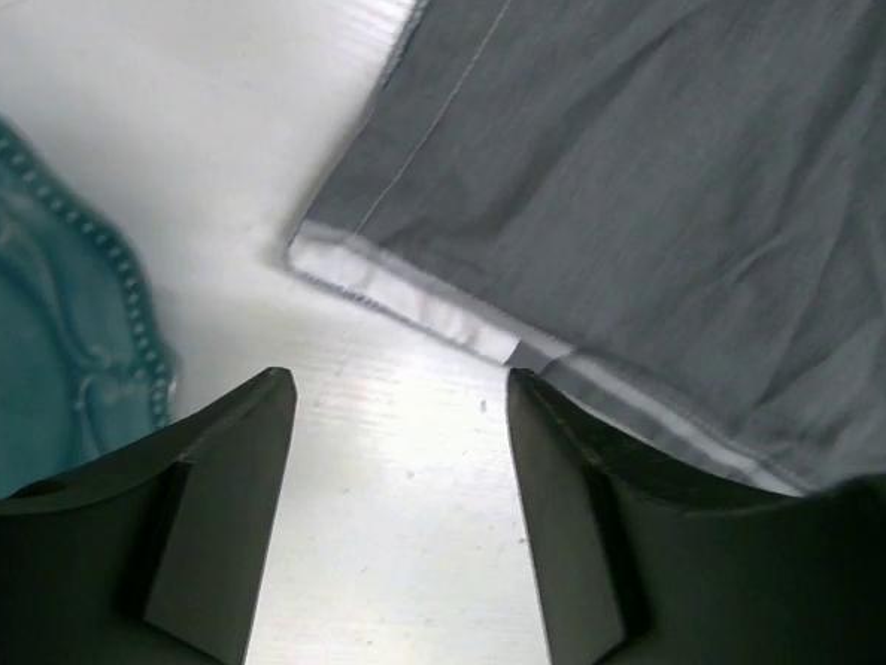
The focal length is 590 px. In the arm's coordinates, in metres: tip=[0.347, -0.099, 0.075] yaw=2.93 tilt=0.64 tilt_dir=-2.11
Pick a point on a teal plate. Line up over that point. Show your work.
Teal plate: at (54, 370)
Spot straight below the gripper: (364, 317)
Offset right in the picture ≈ -0.099 m
Offset up in the picture ≈ -0.008 m
Picture right, in the arm's axes = (cos(yaw), sin(yaw)) = (cos(2.93), sin(2.93)) = (-0.978, 0.210)
Picture up, in the arm's axes = (-sin(yaw), cos(yaw)) = (-0.210, -0.978)
Move = offset right × picture right + offset up × picture up = -0.099 × (-0.978, 0.210) + (-0.008) × (-0.210, -0.978) = (0.099, -0.013) m
Target = tip + move = (0.347, -0.099) + (0.099, -0.013) = (0.446, -0.112) m
Length of the move = √(0.099² + (-0.013)²) = 0.100 m
Lined up to begin with (within 0.02 m)? 0.100 ≥ 0.02, so no
